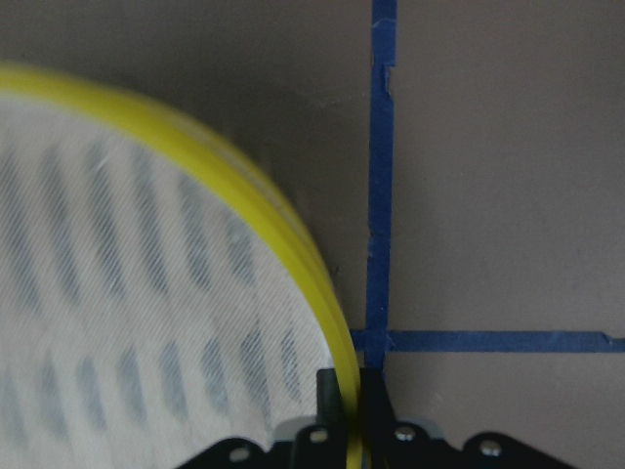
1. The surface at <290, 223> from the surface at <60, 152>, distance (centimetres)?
approximately 10.3 cm
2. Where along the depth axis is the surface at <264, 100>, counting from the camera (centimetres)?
approximately 19.0 cm
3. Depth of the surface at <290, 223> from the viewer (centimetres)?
approximately 15.2 cm
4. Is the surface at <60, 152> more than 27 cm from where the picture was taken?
no
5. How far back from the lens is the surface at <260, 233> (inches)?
approximately 5.8 in
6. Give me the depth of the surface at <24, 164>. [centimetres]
approximately 18.3 cm
